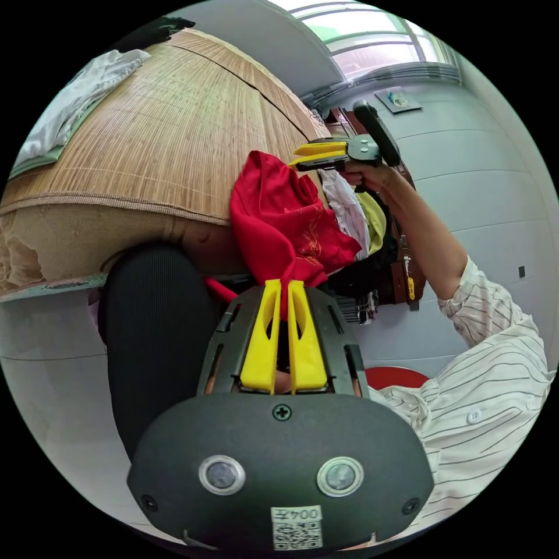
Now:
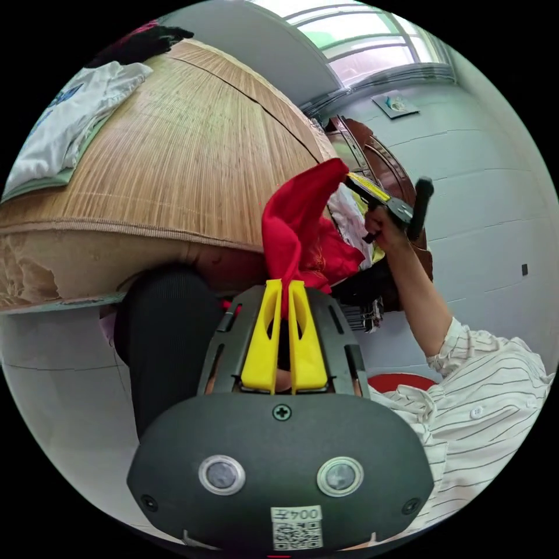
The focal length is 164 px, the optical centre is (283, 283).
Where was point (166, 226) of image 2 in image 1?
[149, 199]
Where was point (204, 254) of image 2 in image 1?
[190, 231]
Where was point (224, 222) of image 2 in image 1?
[213, 199]
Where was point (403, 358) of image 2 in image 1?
[397, 352]
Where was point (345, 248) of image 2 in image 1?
[341, 237]
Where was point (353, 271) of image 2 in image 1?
[349, 260]
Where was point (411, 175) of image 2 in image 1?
[411, 169]
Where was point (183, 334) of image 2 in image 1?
[162, 315]
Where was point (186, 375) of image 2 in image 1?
[164, 360]
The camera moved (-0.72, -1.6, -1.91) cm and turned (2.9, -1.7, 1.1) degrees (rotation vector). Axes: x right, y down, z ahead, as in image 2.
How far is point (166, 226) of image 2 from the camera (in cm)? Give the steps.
In image 1: (149, 199)
Lens distortion: too large to triangulate
Depth ≈ 16.8 cm
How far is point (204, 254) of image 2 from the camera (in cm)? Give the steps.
In image 1: (190, 231)
Lens distortion: too large to triangulate
Depth ≈ 22.4 cm
